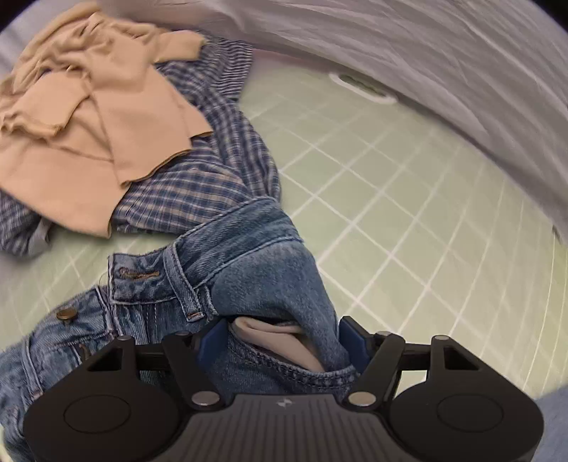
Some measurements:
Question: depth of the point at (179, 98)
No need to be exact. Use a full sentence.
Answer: From where the picture was taken, the point at (179, 98) is about 21cm away.

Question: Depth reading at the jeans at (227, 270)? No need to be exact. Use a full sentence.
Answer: From the lens, the jeans at (227, 270) is about 14cm away.

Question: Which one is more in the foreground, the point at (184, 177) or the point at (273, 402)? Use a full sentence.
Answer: Comparing the point at (184, 177) and the point at (273, 402), the smaller distance from the camera belongs to the point at (273, 402).

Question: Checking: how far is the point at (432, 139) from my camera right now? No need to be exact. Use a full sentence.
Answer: The depth of the point at (432, 139) is 25cm.

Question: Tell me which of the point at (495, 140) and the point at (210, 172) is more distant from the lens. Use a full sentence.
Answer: Comparing how far the point at (495, 140) and the point at (210, 172) are from the camera, the farther is the point at (495, 140).

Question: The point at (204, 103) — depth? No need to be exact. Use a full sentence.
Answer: The camera sees the point at (204, 103) at a depth of 22cm.

